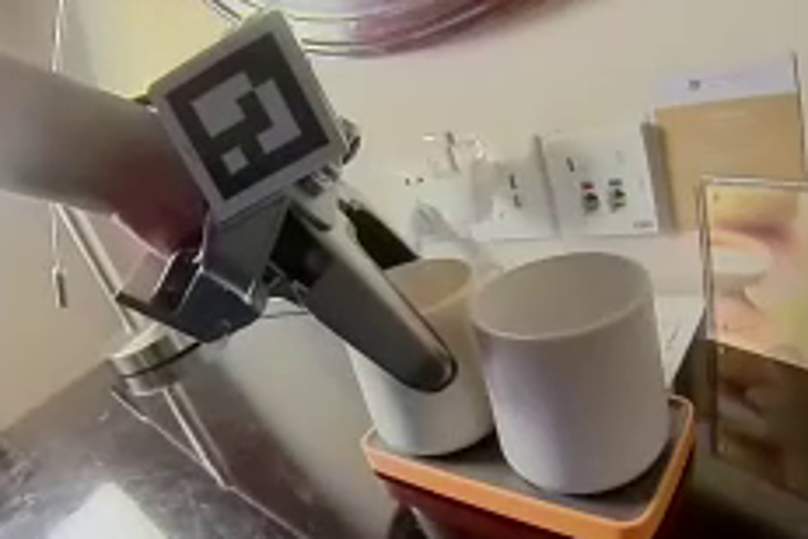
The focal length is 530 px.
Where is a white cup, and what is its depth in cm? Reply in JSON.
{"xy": [561, 379], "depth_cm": 20.3}
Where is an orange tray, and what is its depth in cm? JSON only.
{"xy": [473, 477], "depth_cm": 27.5}
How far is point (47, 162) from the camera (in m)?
0.195
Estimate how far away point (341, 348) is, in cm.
52.6
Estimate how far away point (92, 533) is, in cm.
37.3
